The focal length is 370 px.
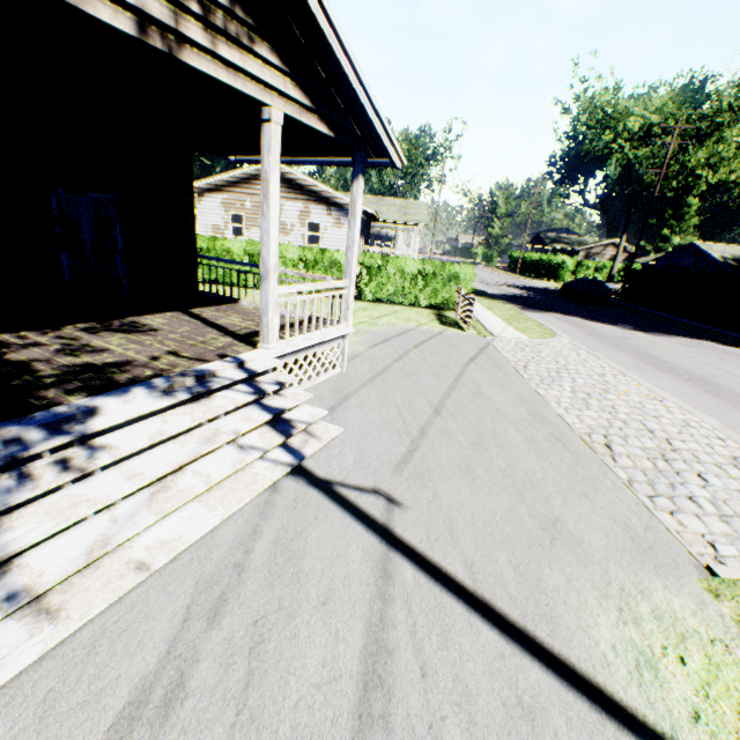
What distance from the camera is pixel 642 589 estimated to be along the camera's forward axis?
370cm

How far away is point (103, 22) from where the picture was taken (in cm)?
319

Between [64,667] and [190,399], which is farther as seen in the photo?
[190,399]

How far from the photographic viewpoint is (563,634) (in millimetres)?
3172

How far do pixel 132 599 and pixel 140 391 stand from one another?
2140 mm

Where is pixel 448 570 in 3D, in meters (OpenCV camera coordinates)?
(0.77, 1.99, 3.67)

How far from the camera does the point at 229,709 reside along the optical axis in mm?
2445

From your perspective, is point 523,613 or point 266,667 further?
point 523,613

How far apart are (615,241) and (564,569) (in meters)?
73.5

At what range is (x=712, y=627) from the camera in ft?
11.1

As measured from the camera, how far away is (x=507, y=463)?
18.5 feet

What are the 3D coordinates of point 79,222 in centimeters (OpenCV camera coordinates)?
(-944, -478, 1201)

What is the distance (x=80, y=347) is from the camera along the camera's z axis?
18.3 feet

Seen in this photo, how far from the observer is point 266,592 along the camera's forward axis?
325cm

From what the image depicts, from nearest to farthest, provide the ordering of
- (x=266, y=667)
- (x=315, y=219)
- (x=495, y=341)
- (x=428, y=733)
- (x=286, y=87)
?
(x=428, y=733)
(x=266, y=667)
(x=286, y=87)
(x=495, y=341)
(x=315, y=219)

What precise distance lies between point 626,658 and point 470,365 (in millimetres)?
7464

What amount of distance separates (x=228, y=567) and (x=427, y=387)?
5610 millimetres

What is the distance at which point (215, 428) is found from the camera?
4598 millimetres

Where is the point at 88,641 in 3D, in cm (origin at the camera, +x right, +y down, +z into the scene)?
(-209, 201, 274)

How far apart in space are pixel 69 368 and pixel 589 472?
7.47m

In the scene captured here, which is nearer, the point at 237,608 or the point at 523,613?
the point at 237,608

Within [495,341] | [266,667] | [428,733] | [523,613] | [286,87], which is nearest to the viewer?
[428,733]

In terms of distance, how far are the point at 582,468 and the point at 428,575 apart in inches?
136
